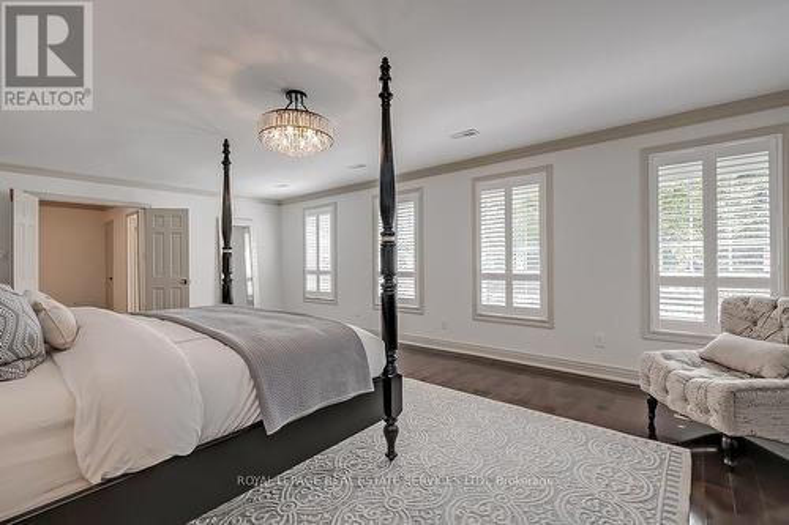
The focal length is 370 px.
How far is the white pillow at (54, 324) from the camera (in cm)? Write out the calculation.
Opposite edges: (38, 291), (64, 350)
Real size ≈ 28.6 cm
Size in the image = √((64 - 38)² + (350 - 291)²) = 64 px
Depth = focal length · real size / size in the image = 370 · 28.6 / 64 = 165.3 cm
